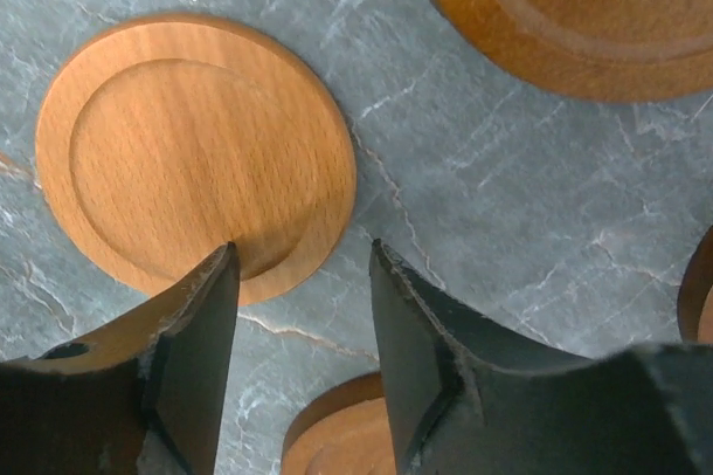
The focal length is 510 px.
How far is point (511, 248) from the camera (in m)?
0.15
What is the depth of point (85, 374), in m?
0.05
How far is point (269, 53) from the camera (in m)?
0.13
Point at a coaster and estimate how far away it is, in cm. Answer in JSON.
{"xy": [195, 158], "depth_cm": 14.0}
